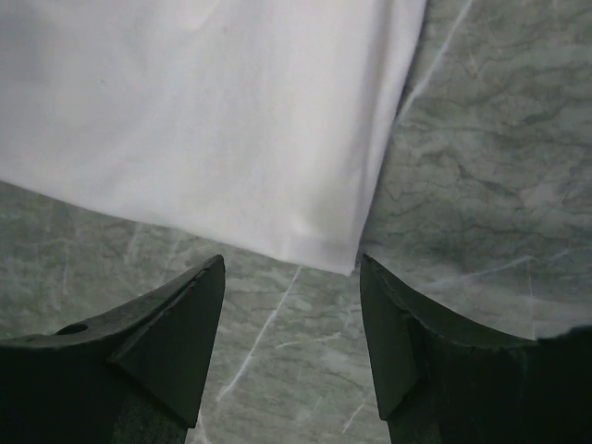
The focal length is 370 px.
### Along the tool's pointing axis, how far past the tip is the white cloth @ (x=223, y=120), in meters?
0.071

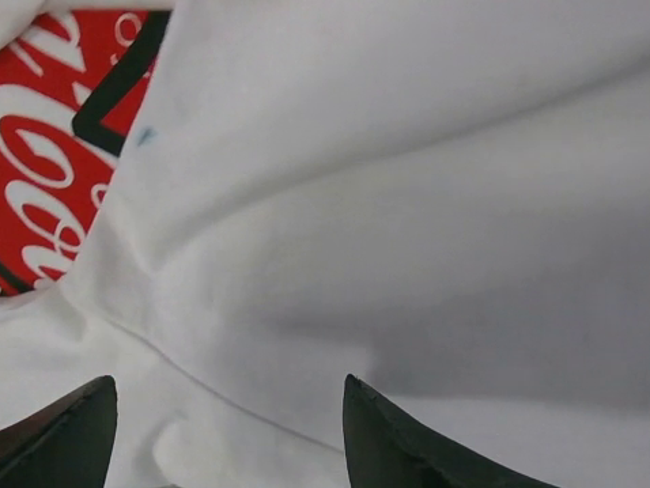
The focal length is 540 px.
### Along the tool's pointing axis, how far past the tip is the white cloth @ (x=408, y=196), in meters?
0.040

